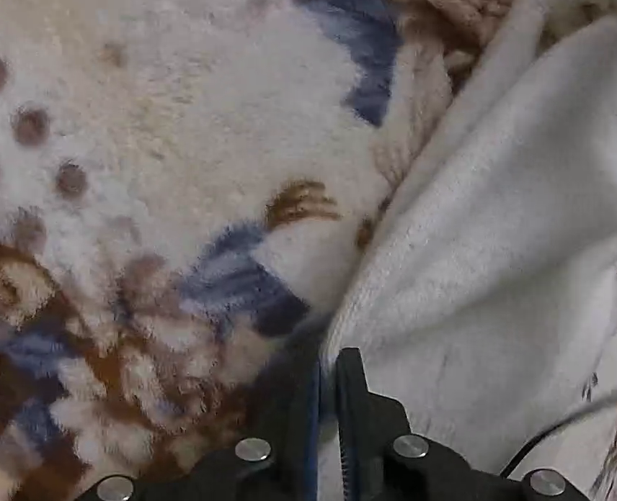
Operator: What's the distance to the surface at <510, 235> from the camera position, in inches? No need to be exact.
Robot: About 7 in.
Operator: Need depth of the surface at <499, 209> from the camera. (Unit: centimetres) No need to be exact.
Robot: About 18 cm.
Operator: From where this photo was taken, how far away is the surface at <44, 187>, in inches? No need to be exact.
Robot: About 5 in.
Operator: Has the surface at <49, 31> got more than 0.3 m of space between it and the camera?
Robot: No.
